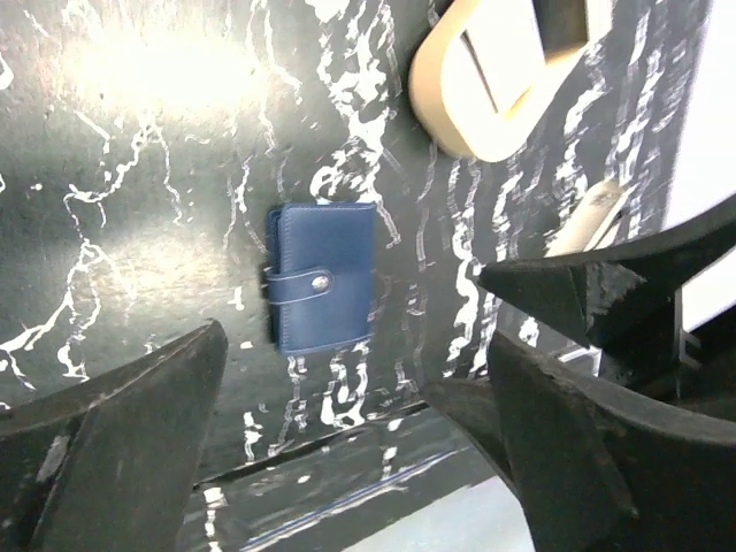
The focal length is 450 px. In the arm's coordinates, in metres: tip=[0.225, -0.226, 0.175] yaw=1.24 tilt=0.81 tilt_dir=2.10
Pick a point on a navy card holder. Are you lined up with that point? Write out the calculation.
Navy card holder: at (320, 244)
Going straight down, the gripper lands at: (208, 246)
Offset right in the image ≈ 0.069 m
Offset up in the image ≈ -0.003 m
Image right, in the arm's axes = (cos(yaw), sin(yaw)) = (cos(1.24), sin(1.24)) = (0.325, 0.946)
Image up, in the arm's axes = (-sin(yaw), cos(yaw)) = (-0.946, 0.325)
Move = offset right * image right + offset up * image up = 0.069 * (0.325, 0.946) + (-0.003) * (-0.946, 0.325) = (0.025, 0.064) m
New position = tip + move = (0.225, -0.226) + (0.025, 0.064) = (0.250, -0.162) m
Distance to move = sqrt(0.025^2 + 0.064^2) = 0.069 m
Lined up (within 0.02 m)? 0.069 >= 0.02, so no
